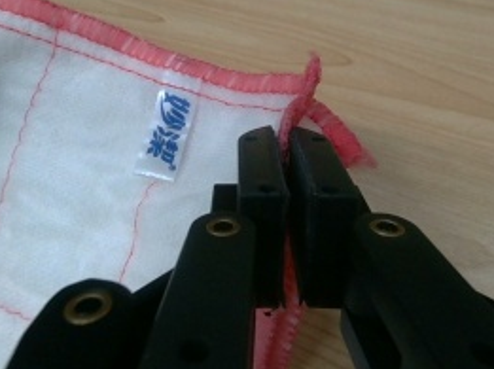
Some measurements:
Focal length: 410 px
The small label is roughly 11 mm across.
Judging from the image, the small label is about 27 mm long.
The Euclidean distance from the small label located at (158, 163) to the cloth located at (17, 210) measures 43 mm.
